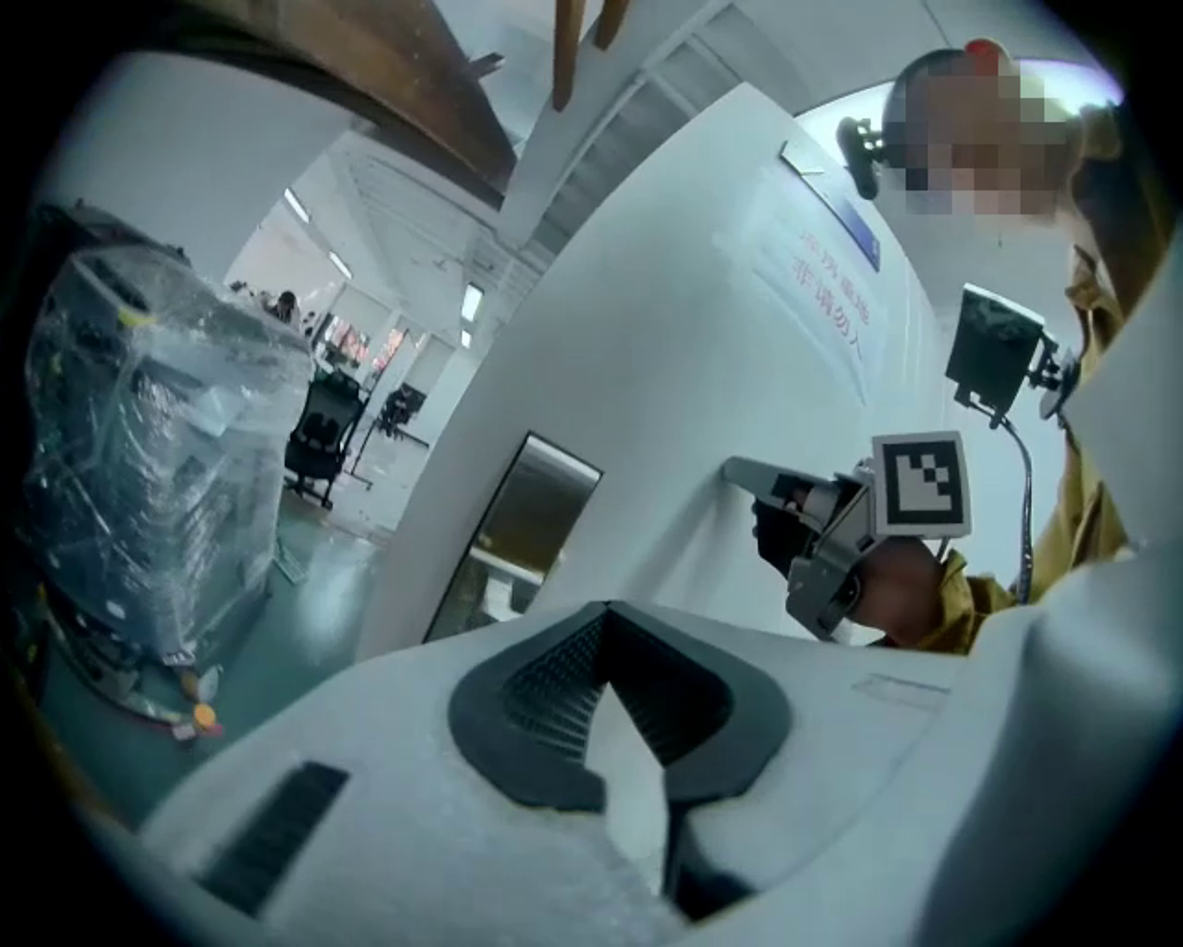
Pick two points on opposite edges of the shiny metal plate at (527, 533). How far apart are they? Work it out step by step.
True size ≈ 6.8 cm
Opposite edges: (473, 532), (548, 573)
Size in pixels = √((548 - 473)² + (573 - 532)²) = 85 px
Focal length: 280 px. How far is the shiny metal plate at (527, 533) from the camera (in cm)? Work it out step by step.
Depth = focal length × true size / size in pixels = 280 × 6.8 / 85 = 22.4 cm
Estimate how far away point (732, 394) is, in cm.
25.7
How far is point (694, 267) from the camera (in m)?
0.235
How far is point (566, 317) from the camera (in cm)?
21.5
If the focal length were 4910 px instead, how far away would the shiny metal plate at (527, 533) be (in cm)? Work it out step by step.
Depth = focal length × true size / size in pixels = 4910 × 6.8 / 85 = 392.8 cm
